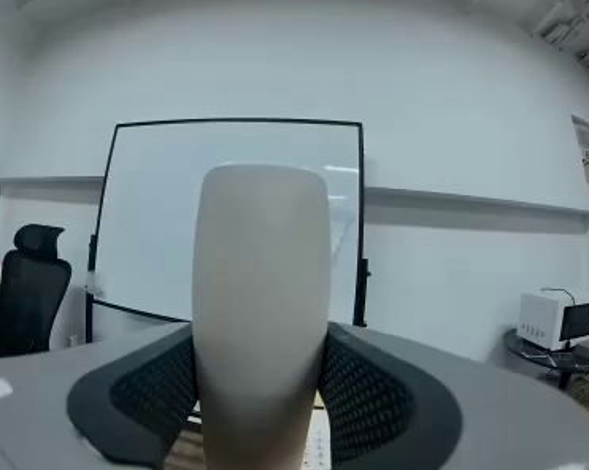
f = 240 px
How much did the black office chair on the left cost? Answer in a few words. Can't tell from the photo.
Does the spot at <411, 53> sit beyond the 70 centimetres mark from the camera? yes
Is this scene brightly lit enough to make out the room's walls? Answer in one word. Yes
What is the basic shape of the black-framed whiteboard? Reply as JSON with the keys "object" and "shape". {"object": "whiteboard", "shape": "rectangle"}
